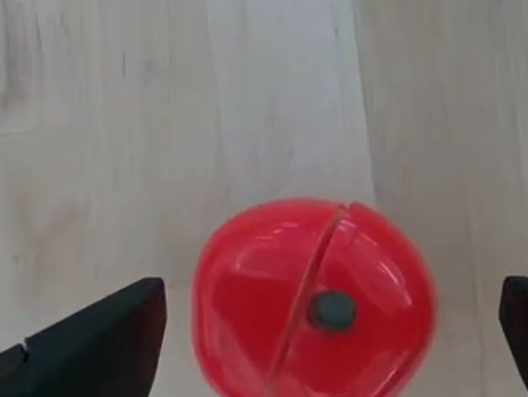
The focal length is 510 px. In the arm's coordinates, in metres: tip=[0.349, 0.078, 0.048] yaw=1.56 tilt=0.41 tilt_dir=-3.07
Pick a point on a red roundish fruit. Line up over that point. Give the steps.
Red roundish fruit: pixel (315, 313)
Spot straight below the gripper: (338, 304)
Gap right in the image ≈ -0.005 m
Gap up in the image ≈ -0.002 m
Image right, in the arm's axes = (cos(yaw), sin(yaw)) = (cos(1.56), sin(1.56)) = (0.011, 1.000)
Image up, in the arm's axes = (-sin(yaw), cos(yaw)) = (-1.000, 0.011)
Move = gap right · image right + gap up · image up = -0.005 · (0.011, 1.000) + (-0.002) · (-1.000, 0.011) = (0.002, -0.005) m
Target = tip + move = (0.349, 0.078) + (0.002, -0.005) = (0.351, 0.073) m
Distance to move = √(0.002² + (-0.005)²) = 0.005 m
Lined up before the move (within 0.02 m)? 0.005 < 0.02, so yes
